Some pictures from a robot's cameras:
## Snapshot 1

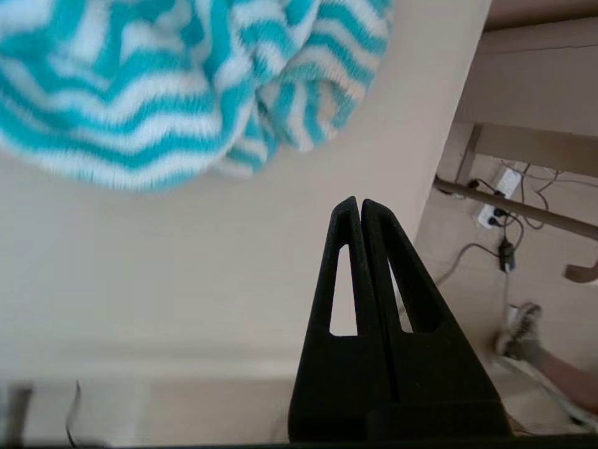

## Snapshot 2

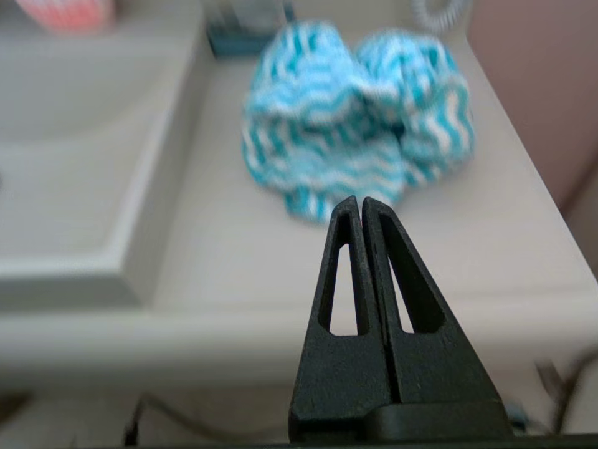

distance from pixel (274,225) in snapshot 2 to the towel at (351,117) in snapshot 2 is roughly 5.0 inches
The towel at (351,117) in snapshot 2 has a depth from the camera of 14.5 inches.
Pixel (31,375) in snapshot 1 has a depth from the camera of 9.3 inches.
